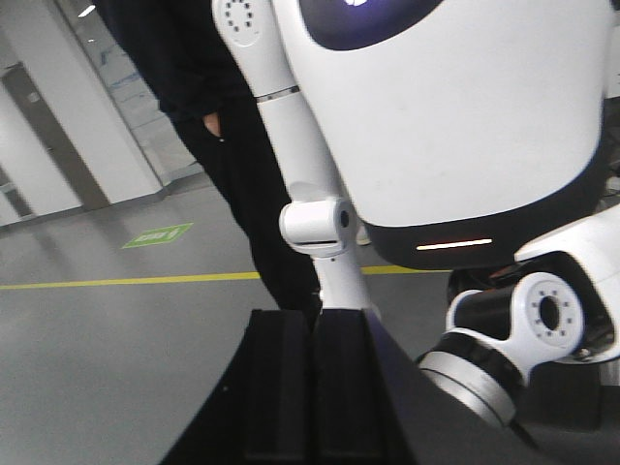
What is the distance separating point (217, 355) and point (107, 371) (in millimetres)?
713

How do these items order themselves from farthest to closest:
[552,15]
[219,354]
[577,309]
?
[219,354]
[552,15]
[577,309]

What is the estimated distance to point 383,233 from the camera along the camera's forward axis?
21.26 inches

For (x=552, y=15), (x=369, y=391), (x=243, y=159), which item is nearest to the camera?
(x=369, y=391)

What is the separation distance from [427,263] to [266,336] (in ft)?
1.438

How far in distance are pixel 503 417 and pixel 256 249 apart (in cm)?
100.8

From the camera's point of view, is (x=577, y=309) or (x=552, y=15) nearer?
(x=577, y=309)

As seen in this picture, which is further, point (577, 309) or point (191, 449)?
point (577, 309)

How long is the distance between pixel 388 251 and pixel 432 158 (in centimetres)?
13.6

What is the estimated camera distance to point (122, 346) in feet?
8.621

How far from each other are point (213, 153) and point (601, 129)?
2.726 ft

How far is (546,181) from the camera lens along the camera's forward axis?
17.13 inches

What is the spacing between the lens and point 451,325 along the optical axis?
0.339 metres

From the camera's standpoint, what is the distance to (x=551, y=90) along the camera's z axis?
41.1 cm

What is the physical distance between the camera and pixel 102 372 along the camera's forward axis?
2.455 m

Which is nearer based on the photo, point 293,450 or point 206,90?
point 293,450

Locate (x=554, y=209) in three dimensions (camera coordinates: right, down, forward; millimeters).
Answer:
(227, -7, 444)

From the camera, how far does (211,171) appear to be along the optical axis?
45.87 inches

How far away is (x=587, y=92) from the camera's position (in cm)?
42.7

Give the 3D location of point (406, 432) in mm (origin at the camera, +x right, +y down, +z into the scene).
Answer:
(14, 31, 70)

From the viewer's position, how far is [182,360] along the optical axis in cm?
221.4

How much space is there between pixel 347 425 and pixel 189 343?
2.398 m

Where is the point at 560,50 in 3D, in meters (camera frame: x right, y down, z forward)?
(0.210, -0.138, 0.402)
